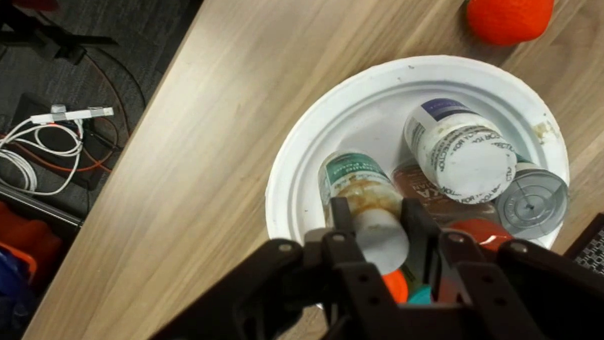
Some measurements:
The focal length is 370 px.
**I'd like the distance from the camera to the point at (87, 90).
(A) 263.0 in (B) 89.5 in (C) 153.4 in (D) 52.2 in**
D

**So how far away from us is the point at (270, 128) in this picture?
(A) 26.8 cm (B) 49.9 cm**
A

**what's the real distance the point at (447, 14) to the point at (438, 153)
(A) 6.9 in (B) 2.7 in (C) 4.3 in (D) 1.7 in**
C

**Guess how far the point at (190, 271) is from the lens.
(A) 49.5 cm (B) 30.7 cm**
B

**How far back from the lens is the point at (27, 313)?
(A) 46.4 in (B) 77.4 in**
A

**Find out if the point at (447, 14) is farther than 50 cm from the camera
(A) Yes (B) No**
B

